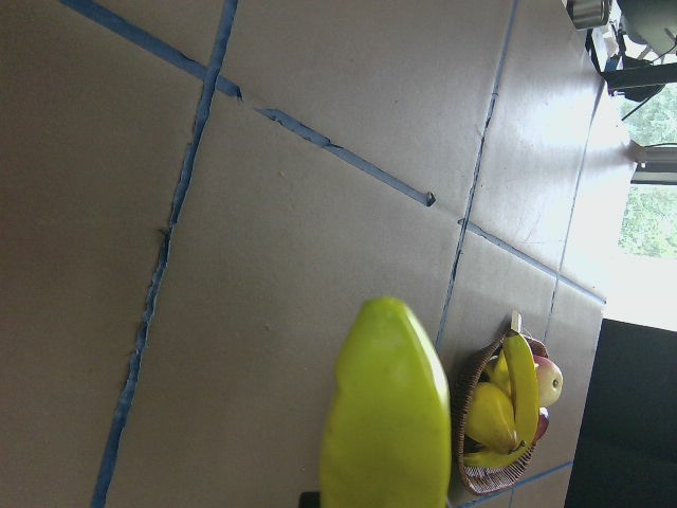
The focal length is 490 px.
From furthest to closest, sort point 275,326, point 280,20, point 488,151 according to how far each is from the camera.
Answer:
1. point 488,151
2. point 275,326
3. point 280,20

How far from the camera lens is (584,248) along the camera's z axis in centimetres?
103.9

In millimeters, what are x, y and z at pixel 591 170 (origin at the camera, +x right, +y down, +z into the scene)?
(518, -176, 1007)

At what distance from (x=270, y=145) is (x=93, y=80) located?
13.4cm

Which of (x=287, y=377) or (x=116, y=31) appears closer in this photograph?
(x=116, y=31)

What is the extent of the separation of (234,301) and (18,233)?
15.2 cm

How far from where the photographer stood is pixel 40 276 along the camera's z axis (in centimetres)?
27.3

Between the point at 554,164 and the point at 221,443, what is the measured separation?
0.718 meters

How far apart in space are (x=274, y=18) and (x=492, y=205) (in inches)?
16.72

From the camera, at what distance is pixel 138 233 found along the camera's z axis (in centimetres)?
31.2

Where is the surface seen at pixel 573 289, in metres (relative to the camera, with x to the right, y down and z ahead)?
(0.486, 0.068, 1.019)

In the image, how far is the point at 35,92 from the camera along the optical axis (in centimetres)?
25.9

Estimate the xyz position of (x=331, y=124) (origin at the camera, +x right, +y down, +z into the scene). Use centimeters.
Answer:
(-0.6, -11.5, 42.7)

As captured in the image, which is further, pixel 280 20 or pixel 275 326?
pixel 275 326

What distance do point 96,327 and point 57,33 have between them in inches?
6.60

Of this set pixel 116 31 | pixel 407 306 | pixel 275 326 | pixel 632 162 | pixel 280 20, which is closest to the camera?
pixel 116 31

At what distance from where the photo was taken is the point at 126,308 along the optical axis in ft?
1.025

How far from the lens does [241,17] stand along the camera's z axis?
0.347 meters

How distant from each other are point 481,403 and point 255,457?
327 millimetres

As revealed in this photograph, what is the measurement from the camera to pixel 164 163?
319 millimetres

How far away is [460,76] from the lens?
57.7cm

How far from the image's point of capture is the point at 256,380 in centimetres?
40.3

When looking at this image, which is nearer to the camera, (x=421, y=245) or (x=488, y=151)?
(x=421, y=245)
